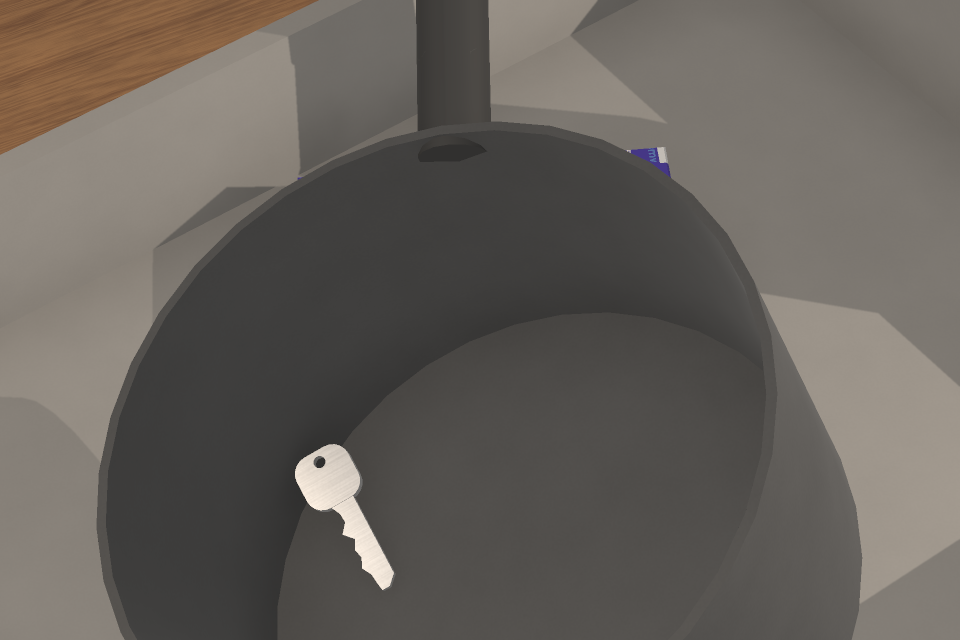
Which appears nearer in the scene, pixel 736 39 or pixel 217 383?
pixel 217 383

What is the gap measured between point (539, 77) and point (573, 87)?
0.01 metres

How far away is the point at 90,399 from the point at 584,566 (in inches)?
8.94

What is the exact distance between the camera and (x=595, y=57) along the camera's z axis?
101.2 cm

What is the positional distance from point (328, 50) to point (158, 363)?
0.799ft

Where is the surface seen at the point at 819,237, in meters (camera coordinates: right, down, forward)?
(0.130, -0.032, 0.942)

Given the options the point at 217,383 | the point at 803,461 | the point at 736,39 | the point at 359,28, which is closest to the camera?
the point at 803,461

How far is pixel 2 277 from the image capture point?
91.0 cm

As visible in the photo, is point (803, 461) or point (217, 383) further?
point (217, 383)

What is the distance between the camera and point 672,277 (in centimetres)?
75.8

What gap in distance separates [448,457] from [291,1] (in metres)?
1.30

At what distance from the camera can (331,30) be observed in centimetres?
93.3

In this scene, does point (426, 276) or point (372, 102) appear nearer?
point (426, 276)

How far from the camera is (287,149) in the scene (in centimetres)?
96.0

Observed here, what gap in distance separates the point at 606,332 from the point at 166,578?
0.556ft

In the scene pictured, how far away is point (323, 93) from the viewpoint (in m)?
0.95

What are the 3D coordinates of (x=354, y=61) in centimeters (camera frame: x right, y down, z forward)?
(-4.9, -10.0, 95.2)

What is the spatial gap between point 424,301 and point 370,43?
189 mm

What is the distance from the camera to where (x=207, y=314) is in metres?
0.74

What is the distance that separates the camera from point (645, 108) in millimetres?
992

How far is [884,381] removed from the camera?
0.89 metres

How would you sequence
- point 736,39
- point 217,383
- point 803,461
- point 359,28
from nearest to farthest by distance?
point 803,461, point 217,383, point 359,28, point 736,39

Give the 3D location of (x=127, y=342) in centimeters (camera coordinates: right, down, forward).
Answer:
(-13.2, 0.8, 91.9)
